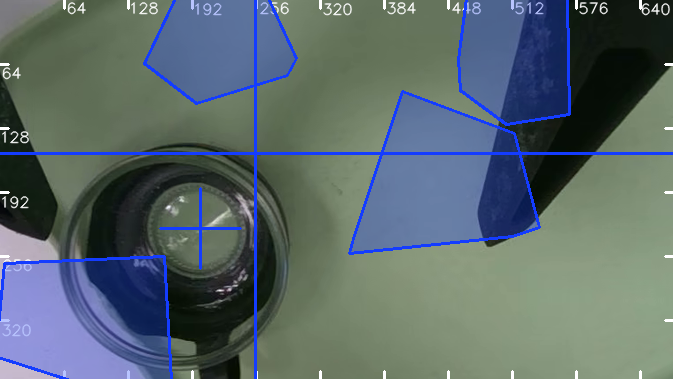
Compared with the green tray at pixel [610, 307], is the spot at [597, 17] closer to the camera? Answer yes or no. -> Yes
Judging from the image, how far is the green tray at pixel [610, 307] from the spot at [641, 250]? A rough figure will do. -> Just about 1 in.
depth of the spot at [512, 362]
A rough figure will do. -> Somewhere near 10 in.
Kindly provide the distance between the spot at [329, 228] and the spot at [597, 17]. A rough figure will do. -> Just about 7 in.
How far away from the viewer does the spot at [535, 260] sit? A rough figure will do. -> Approximately 10 in.
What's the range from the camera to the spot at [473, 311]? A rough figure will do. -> 10 in.
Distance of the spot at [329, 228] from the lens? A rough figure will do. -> Roughly 9 in.
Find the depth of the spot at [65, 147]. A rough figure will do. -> Looks like 9 in.
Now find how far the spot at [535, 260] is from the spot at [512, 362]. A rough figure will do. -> That's roughly 2 in.
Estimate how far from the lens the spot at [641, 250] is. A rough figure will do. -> Maybe 10 in.
